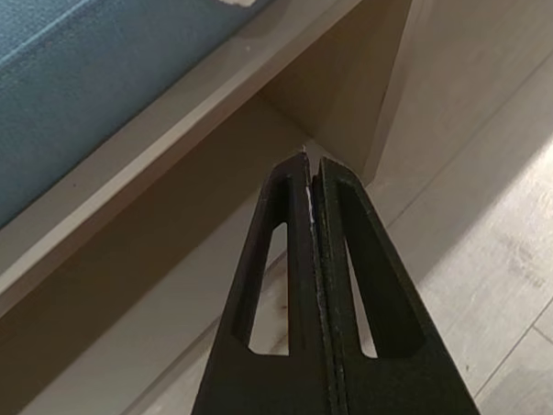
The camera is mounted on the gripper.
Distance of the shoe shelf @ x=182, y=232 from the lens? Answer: Somewhere near 653 millimeters.
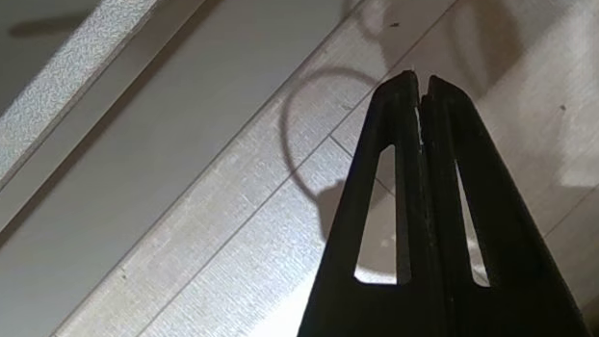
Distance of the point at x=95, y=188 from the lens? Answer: Somewhere near 491 millimeters.
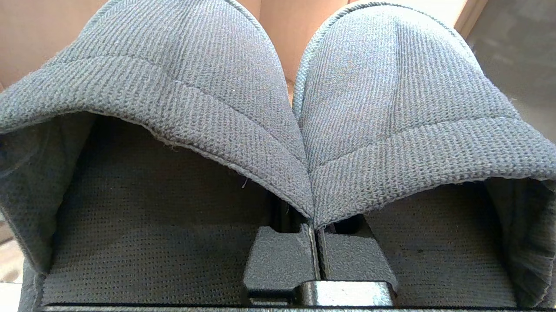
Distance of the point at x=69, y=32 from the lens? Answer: Somewhere near 987 millimeters.
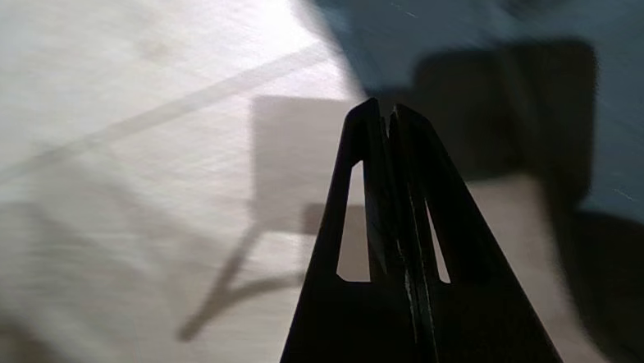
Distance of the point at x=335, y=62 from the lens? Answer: Somewhere near 175 millimeters.
